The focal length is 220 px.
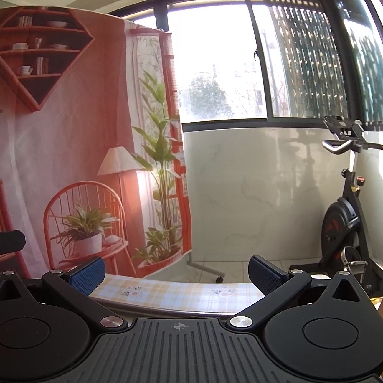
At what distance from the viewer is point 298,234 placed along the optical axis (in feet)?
4.916

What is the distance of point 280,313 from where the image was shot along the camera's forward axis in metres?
0.058

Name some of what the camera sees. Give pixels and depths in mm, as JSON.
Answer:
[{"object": "metal rod", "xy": [157, 308], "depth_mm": 500}]

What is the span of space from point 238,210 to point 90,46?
4.495 feet

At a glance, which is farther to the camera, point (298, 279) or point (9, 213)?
point (9, 213)

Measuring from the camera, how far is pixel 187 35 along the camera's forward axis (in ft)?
4.690

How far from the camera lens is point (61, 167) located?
31.01 inches

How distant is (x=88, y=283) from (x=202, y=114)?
5.306 ft

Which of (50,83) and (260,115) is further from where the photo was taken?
(260,115)

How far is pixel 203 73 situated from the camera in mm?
1489

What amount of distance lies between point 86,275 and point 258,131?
58.54 inches

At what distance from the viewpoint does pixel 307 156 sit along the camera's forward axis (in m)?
1.390

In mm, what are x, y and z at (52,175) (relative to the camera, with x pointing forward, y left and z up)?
(756, 555, 73)

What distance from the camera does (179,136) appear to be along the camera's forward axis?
132.9cm

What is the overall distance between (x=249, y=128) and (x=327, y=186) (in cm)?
71.6

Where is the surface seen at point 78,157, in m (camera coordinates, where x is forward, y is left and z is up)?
(0.845, 0.478, 0.152)

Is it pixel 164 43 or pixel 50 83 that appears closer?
pixel 50 83

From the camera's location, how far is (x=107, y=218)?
97.3 cm
